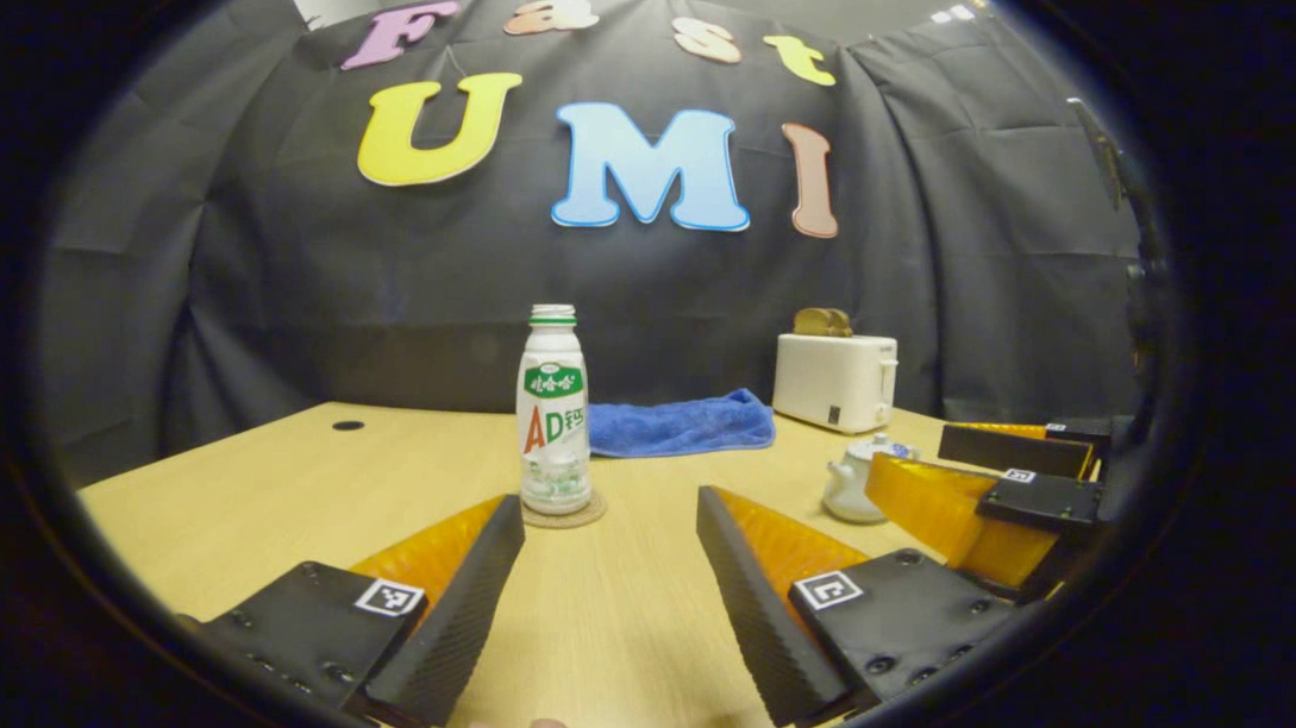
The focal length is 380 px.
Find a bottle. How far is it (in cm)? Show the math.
Pixel: (551, 374)
Edges: (516, 411), (587, 408)
Size in the image = √((587 − 516)² + (411 − 408)²) = 71 px
Physical size ≈ 6.4 cm
Depth = focal length × physical size ÷ size in the image = 380 × 6.4 ÷ 71 = 34.3 cm
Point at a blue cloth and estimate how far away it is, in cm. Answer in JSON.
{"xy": [725, 421], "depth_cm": 55.9}
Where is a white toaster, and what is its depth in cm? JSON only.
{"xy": [837, 371], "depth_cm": 54.0}
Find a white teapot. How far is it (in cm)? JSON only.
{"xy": [847, 502], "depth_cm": 26.5}
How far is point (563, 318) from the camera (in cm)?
33.3
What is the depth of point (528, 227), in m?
0.664
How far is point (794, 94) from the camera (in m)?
0.712
